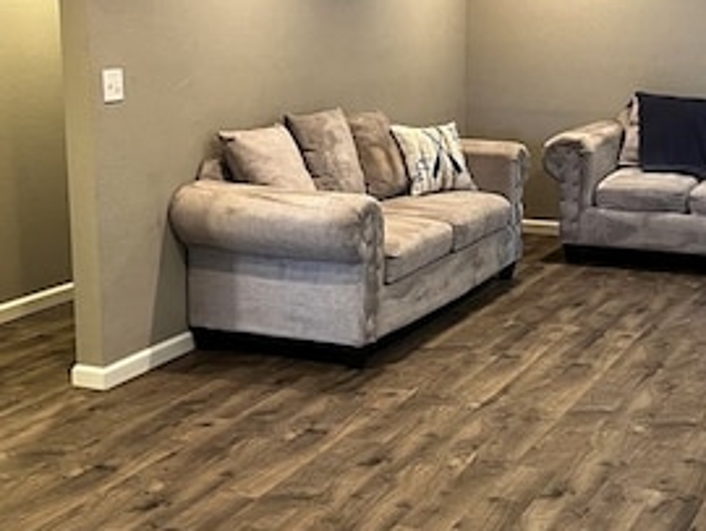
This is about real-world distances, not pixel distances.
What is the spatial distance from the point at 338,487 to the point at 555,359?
5.37ft

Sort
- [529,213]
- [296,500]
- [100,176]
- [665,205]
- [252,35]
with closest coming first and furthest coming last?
[296,500]
[100,176]
[252,35]
[665,205]
[529,213]

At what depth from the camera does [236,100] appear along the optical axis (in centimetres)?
550

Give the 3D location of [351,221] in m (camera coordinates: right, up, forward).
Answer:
(0.00, 0.17, 4.74)

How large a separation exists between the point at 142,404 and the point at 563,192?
3129 mm

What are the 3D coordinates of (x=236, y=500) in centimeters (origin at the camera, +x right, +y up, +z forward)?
(-35, -71, 368)

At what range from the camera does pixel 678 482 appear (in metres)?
3.80

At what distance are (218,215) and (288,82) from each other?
1219 millimetres

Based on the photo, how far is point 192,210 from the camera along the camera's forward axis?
5.01 meters

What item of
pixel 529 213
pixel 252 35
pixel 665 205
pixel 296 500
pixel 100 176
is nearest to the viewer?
pixel 296 500

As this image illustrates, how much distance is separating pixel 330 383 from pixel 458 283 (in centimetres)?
117

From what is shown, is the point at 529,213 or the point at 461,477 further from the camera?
the point at 529,213

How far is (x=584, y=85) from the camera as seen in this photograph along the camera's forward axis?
25.2ft

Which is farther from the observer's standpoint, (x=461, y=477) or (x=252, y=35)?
(x=252, y=35)

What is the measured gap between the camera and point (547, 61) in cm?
778

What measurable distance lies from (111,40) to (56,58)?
4.72ft

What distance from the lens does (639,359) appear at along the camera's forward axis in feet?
16.7

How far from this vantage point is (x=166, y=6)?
16.3ft

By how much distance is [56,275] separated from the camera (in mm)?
6097

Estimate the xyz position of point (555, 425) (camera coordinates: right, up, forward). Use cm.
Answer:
(73, -57, 432)

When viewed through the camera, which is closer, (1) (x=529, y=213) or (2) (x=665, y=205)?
(2) (x=665, y=205)

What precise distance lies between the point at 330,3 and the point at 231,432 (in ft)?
9.25

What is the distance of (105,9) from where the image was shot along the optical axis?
462 cm
